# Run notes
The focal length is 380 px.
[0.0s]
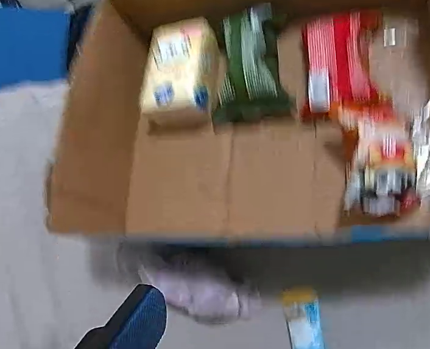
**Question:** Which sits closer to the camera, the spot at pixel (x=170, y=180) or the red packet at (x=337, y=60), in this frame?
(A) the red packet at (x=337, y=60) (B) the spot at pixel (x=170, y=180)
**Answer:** (A) the red packet at (x=337, y=60)

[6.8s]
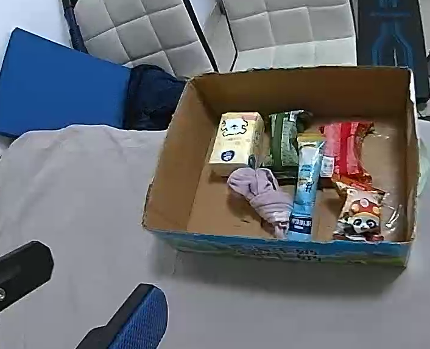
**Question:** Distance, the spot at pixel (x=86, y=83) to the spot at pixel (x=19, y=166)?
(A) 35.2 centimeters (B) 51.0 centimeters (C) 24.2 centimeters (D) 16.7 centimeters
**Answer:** (A) 35.2 centimeters

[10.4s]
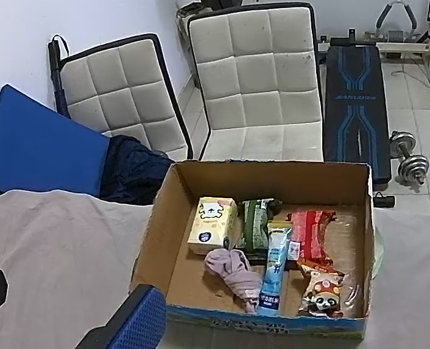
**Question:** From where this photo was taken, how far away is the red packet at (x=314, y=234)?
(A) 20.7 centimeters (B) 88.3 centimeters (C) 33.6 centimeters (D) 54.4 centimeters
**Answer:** (D) 54.4 centimeters

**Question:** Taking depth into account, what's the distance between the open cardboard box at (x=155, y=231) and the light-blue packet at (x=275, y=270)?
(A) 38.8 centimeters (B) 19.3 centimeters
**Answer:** (B) 19.3 centimeters

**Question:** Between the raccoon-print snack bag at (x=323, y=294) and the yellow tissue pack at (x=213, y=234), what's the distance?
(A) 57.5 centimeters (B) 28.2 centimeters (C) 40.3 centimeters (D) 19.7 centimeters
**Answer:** (D) 19.7 centimeters

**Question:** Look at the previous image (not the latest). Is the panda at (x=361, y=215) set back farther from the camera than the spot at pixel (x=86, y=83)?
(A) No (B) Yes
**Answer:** (A) No

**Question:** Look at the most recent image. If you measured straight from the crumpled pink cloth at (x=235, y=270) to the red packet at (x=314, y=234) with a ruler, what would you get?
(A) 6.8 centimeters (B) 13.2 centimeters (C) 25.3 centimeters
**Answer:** (B) 13.2 centimeters

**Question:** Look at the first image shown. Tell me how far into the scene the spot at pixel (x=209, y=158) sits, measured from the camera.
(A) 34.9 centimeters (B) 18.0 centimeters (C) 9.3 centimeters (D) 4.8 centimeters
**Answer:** (A) 34.9 centimeters

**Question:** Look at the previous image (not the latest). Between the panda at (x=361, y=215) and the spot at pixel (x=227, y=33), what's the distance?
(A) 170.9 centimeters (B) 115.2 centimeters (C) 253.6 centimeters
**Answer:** (A) 170.9 centimeters

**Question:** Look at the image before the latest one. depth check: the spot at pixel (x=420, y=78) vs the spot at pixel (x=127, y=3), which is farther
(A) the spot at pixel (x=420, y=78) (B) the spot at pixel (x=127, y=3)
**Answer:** (A) the spot at pixel (x=420, y=78)

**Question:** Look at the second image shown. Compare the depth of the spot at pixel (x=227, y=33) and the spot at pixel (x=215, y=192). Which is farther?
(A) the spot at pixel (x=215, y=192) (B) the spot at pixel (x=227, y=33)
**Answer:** (B) the spot at pixel (x=227, y=33)

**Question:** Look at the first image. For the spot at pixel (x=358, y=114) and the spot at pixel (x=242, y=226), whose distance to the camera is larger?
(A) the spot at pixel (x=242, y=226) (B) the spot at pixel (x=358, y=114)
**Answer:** (A) the spot at pixel (x=242, y=226)

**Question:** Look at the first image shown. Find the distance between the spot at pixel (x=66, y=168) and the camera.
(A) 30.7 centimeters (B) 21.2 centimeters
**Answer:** (A) 30.7 centimeters

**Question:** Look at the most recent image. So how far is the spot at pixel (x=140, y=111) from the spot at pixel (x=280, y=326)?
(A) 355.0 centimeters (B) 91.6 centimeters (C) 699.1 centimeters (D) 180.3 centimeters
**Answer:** (B) 91.6 centimeters

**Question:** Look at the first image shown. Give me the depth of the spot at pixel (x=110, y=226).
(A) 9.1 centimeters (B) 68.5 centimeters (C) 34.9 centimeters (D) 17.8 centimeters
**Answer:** (C) 34.9 centimeters

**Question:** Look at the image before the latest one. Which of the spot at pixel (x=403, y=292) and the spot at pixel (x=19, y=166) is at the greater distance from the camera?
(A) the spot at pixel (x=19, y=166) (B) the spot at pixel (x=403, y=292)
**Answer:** (A) the spot at pixel (x=19, y=166)

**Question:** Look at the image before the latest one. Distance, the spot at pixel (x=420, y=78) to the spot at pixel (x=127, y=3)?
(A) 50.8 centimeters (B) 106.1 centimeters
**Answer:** (B) 106.1 centimeters

